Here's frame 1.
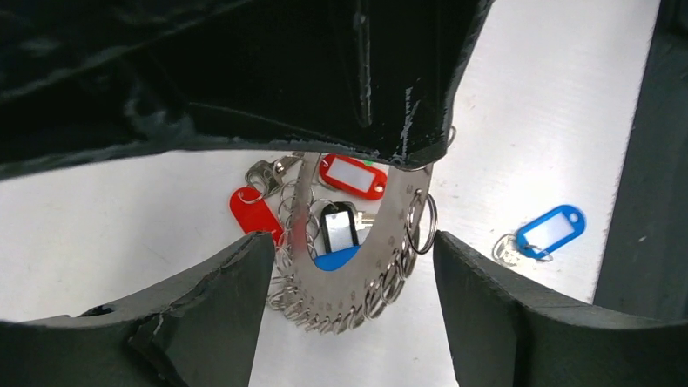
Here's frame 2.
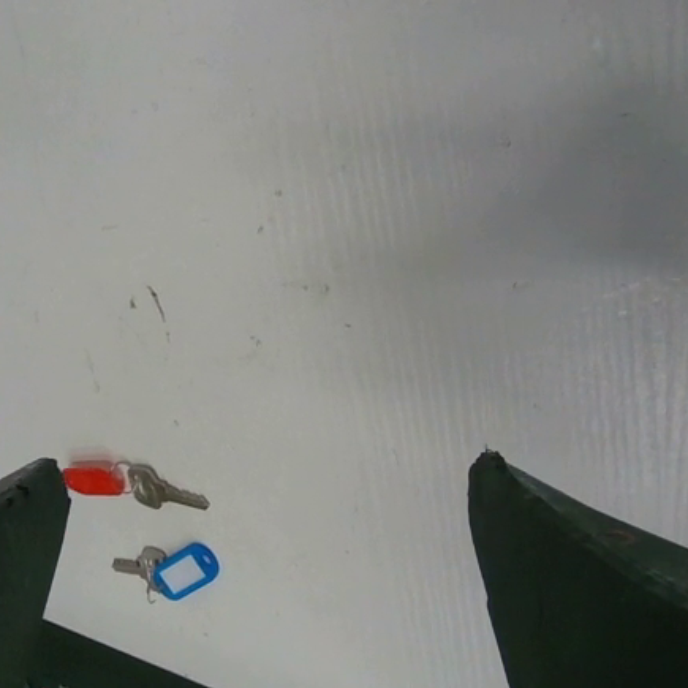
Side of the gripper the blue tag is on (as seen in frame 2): left
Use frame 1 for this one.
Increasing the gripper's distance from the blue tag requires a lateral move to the left.
